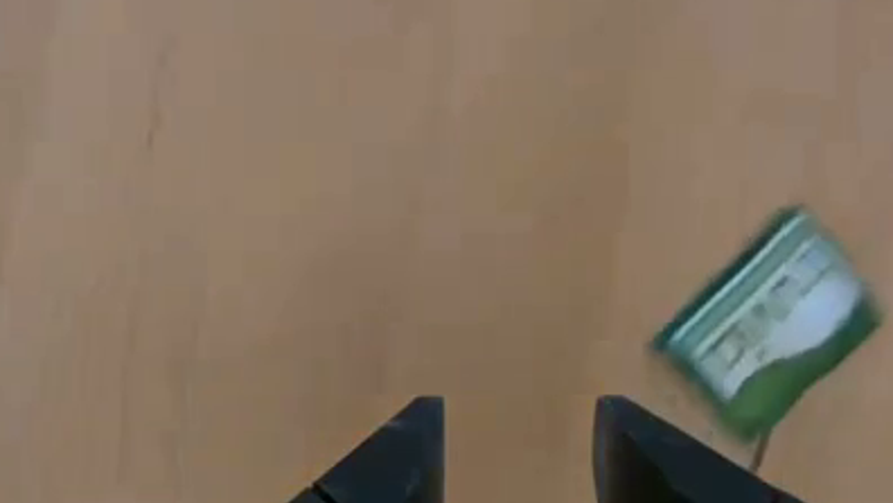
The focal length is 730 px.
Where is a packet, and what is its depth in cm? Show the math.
Location: (767, 323)
Endpoints: (704, 393), (844, 256)
Apparent span = sqrt((844 - 704)^2 + (393 - 256)^2) = 196 px
Real span: about 5.3 cm
Depth = focal length * real span / apparent span = 730 * 5.3 / 196 = 19.7 cm
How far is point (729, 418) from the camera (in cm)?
19.2
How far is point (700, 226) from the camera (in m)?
0.189
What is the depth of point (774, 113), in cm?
19.0
